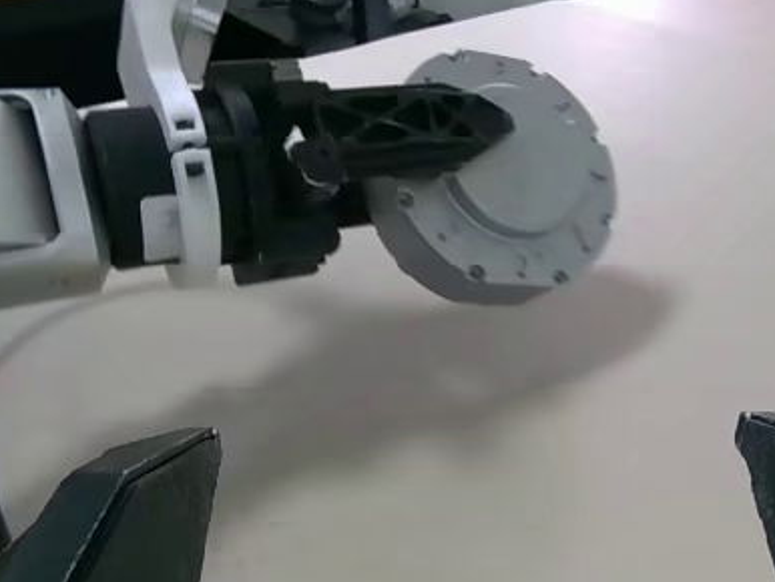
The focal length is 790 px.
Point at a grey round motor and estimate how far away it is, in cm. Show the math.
Position in the image: (502, 175)
Edge pixels: (450, 300), (545, 72)
Apparent span = sqrt((545 - 450)^2 + (300 - 72)^2) = 247 px
Actual span: about 8.9 cm
Depth = focal length * actual span / apparent span = 790 * 8.9 / 247 = 28.5 cm
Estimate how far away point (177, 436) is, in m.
0.096
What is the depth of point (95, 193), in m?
0.221
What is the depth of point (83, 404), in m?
0.300
